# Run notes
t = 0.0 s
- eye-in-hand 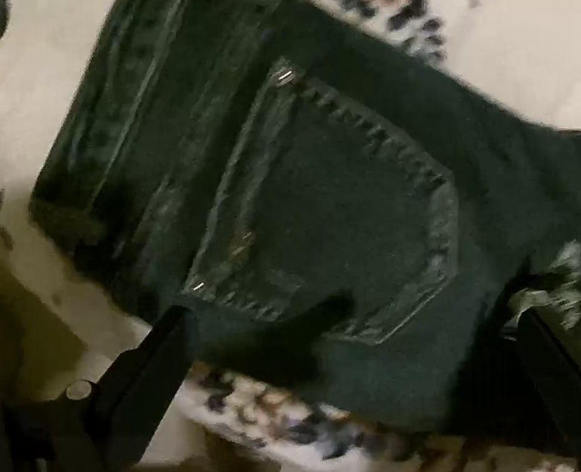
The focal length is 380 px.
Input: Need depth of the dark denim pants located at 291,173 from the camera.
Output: 6.7 inches.
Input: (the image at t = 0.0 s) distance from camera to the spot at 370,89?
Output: 6.6 inches.
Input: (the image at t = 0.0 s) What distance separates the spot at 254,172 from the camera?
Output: 6.7 inches.
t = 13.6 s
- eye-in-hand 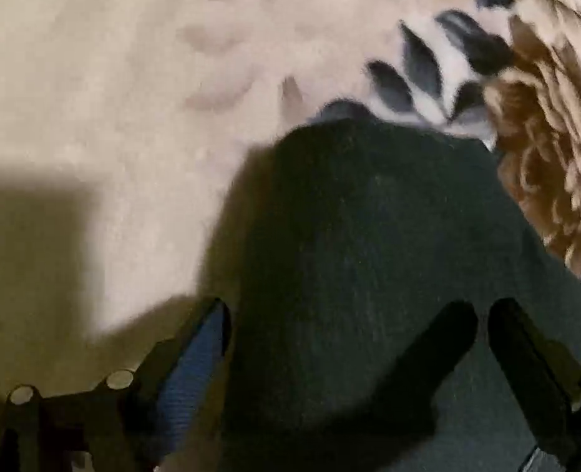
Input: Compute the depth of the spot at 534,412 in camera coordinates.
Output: 2.9 inches.
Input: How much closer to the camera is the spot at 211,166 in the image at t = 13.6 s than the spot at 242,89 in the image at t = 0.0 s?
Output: 1.5 inches.
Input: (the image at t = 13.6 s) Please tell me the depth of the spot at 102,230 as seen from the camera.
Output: 4.6 inches.
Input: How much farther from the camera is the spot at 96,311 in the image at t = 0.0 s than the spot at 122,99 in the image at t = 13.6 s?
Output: 2.9 inches.
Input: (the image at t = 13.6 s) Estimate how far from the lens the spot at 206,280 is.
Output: 5.0 inches.
